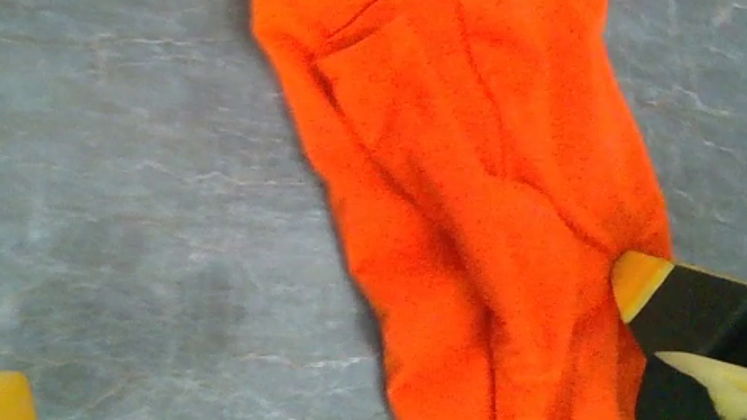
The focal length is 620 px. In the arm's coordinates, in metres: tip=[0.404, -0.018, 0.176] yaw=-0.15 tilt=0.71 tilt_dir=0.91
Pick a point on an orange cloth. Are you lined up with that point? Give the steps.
Orange cloth: at (474, 145)
Spot straight below the gripper: (180, 307)
Gap right in the image ≈ 0.127 m
Gap up in the image ≈ 0.068 m
Image right, in the arm's axes = (cos(yaw), sin(yaw)) = (cos(-0.15), sin(-0.15)) = (0.989, -0.149)
Image up, in the arm's axes = (-sin(yaw), cos(yaw)) = (0.149, 0.989)
Move = gap right × image right + gap up × image up = 0.127 × (0.989, -0.149) + 0.068 × (0.149, 0.989) = (0.136, 0.048) m
Target = tip + move = (0.404, -0.018) + (0.136, 0.048) = (0.540, 0.030) m
Distance to move = √(0.136² + 0.048²) = 0.144 m
Lined up (within 0.02 m)? 0.144 ≥ 0.02, so no
